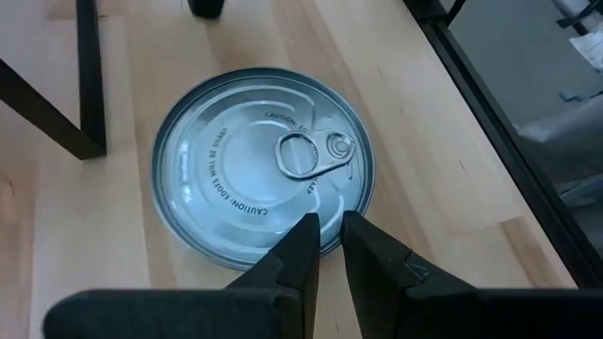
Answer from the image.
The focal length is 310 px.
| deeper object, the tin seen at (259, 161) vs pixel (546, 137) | Pixel (546, 137). |
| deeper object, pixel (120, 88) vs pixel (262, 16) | Pixel (262, 16). |
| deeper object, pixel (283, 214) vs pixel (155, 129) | Pixel (155, 129). |
